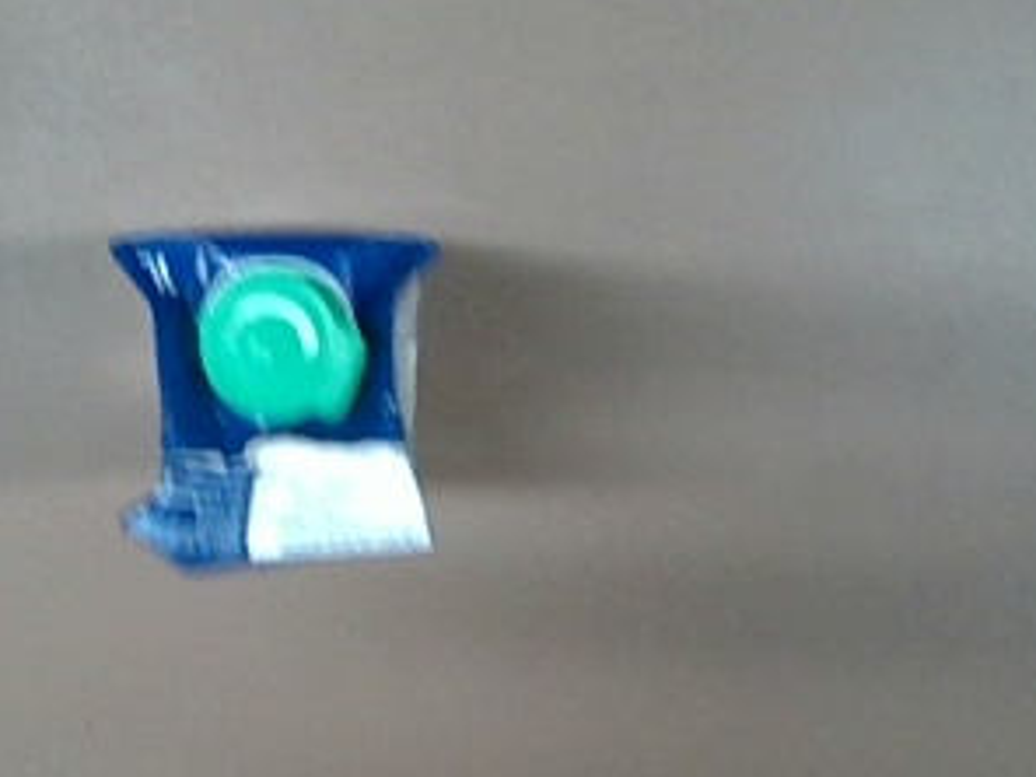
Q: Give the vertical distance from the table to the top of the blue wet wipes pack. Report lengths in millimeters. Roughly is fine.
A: It reaches 203 mm.
